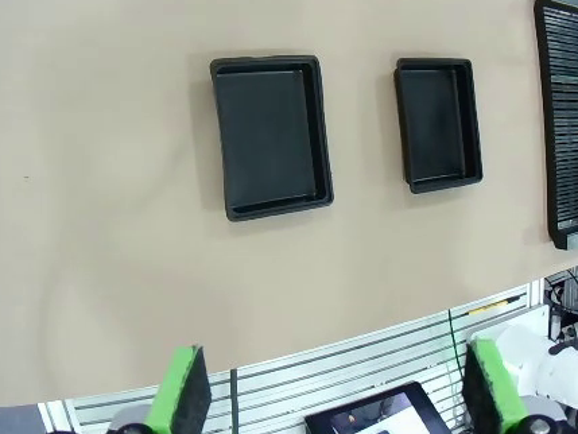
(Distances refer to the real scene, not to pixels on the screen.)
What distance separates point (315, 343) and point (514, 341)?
0.52 meters

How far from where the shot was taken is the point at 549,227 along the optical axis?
2.651ft

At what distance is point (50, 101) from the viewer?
0.50 meters

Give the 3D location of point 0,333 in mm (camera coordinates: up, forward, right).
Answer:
(-141, 507, -352)

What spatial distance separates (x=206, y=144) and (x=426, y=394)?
26.56 inches

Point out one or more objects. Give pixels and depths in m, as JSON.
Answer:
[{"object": "slotted rack", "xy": [573, 116], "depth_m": 0.780}]

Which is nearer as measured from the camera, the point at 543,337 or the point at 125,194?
the point at 125,194

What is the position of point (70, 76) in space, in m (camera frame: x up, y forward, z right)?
(0.159, 0.509, -0.255)

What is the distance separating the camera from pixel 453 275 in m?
0.73

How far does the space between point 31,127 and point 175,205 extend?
0.20 m

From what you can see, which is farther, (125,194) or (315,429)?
(315,429)

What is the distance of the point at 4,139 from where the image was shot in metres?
0.49

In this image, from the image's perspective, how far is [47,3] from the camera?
486 mm

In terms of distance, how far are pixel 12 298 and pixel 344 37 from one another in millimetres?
540

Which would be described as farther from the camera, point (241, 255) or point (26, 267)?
point (241, 255)

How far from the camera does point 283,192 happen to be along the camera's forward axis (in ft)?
2.03

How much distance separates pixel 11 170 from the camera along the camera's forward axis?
0.50 meters

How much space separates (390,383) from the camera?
2.889ft
